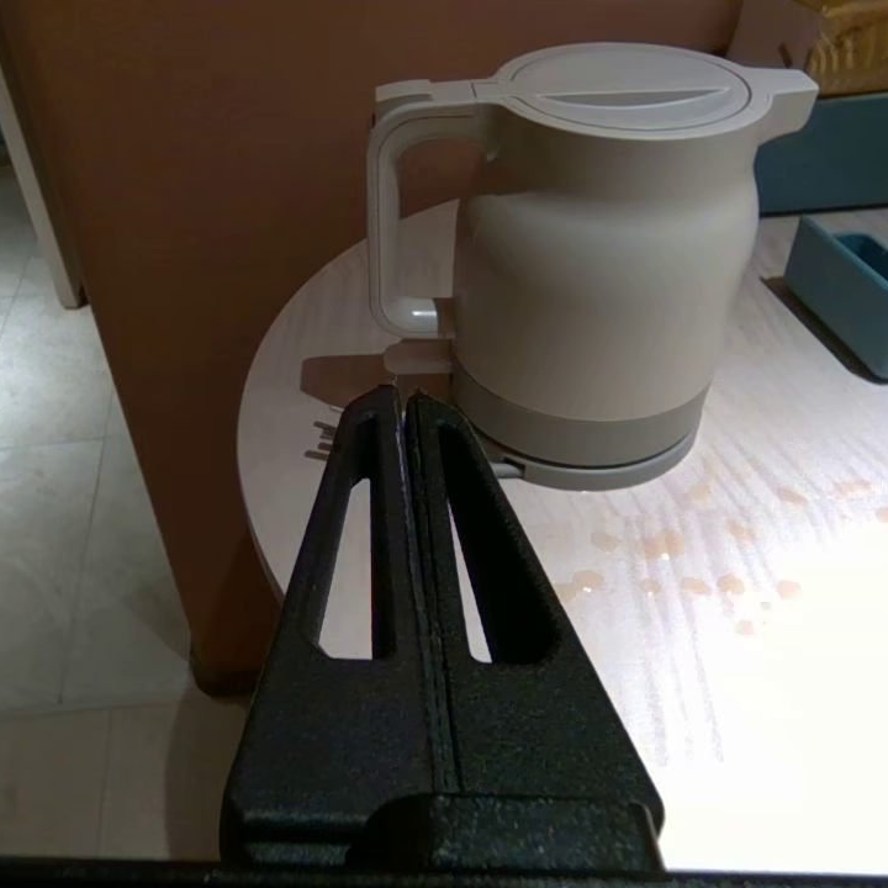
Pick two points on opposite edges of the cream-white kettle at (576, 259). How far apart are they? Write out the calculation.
True span: about 18.6 cm
Edge pixels: (368, 219), (736, 290)
Span in pixels = sqrt((736 - 368)^2 + (290 - 219)^2) = 375 px
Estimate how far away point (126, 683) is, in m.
1.275
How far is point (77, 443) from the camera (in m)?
1.684
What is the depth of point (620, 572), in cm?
40.7
